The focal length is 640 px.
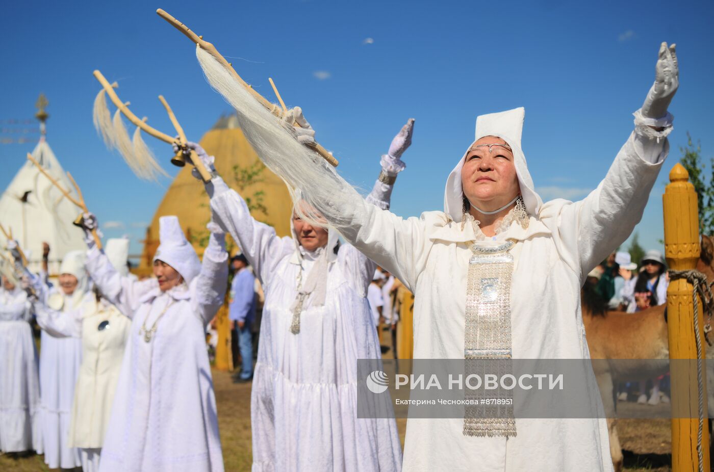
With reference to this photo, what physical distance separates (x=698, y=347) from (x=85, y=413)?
5094 millimetres

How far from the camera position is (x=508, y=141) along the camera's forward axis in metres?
2.69

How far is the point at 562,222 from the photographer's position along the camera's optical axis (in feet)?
8.32

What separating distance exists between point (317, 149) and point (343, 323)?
6.00 feet

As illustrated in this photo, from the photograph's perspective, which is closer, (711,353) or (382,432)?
(382,432)

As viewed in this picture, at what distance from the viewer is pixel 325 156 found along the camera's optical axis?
8.70 ft

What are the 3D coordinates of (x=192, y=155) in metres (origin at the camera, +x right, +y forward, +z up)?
(-1.05, 4.12, 0.52)

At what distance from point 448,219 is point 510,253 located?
1.12 feet

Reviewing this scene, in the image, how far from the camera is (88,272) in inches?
217

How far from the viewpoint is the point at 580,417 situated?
2426 mm

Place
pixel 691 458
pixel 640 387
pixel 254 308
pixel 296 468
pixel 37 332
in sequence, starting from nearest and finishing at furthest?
pixel 691 458 → pixel 296 468 → pixel 640 387 → pixel 254 308 → pixel 37 332

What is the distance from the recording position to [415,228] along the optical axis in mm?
2785

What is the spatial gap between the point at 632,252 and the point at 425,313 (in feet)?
141

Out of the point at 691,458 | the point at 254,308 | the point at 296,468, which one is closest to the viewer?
the point at 691,458

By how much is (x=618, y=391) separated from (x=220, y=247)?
7.18 meters

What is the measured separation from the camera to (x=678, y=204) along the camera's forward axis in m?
3.29

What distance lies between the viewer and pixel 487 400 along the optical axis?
2.51 m

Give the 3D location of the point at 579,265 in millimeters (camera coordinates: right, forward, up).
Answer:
(873, 2525, -117)

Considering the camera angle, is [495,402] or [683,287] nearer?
[495,402]

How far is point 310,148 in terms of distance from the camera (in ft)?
8.58

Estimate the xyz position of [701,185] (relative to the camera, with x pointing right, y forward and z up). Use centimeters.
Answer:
(419, 782, 62)

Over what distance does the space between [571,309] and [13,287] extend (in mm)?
8320

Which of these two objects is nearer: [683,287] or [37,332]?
[683,287]
